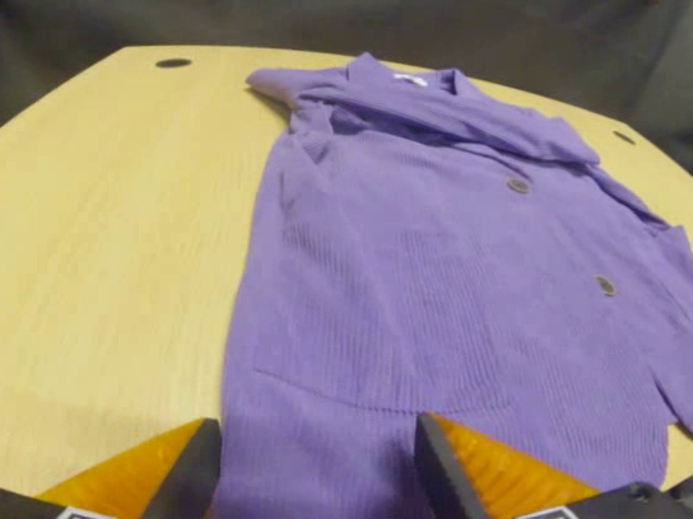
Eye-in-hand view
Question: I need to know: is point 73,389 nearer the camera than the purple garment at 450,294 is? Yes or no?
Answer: yes

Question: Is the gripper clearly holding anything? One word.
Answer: No

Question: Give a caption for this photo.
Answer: A purple corduroy-like garment with buttons is laid out in front of a two-fingered gripper.

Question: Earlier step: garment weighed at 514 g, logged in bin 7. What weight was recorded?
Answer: 514 g

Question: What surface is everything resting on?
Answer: It is a light wood-coloured table.

